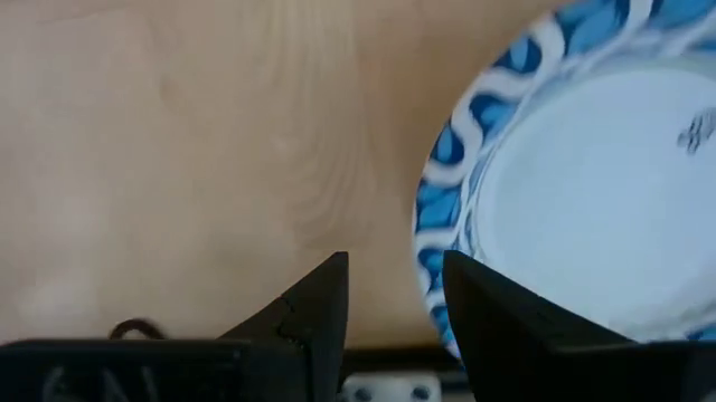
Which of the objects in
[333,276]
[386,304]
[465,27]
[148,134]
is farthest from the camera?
[386,304]

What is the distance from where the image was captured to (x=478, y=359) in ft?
0.27

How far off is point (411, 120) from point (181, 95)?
0.10 metres

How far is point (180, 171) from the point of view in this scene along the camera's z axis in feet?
0.55

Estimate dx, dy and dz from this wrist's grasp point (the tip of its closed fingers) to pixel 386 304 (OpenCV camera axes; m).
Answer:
(0.003, 0.034, 0.077)

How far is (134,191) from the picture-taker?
0.17 m

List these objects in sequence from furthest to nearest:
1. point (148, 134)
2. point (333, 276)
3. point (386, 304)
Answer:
point (386, 304), point (148, 134), point (333, 276)

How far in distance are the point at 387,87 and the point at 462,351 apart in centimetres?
10.3

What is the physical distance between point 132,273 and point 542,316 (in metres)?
0.20

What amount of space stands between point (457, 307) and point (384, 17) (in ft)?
0.36

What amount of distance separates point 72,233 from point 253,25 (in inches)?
5.71

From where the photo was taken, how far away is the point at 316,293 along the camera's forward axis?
0.07 metres

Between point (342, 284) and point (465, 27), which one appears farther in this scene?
point (465, 27)

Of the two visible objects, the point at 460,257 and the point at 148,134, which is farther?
the point at 148,134

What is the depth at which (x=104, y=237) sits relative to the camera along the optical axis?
0.18 metres

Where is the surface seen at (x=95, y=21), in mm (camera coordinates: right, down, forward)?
(-110, -76, 149)

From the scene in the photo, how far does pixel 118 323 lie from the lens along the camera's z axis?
206 mm

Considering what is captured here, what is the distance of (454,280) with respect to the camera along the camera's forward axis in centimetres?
9.3

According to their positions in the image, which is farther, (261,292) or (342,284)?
(261,292)

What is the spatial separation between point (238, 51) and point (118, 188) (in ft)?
0.30

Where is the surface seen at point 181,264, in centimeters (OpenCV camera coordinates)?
(-9.3, 3.2, 18.7)

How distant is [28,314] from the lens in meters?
0.21

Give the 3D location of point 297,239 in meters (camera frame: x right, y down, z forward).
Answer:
(-0.030, 0.018, 0.177)

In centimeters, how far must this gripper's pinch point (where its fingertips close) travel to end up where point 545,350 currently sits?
5.6

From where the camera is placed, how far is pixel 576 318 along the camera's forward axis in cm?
6.5

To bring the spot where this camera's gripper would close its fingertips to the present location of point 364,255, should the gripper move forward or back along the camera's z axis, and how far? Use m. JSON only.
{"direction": "forward", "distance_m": 0.068}

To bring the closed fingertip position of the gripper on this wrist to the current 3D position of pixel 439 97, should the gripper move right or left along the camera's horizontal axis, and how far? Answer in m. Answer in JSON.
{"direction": "right", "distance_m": 0.022}
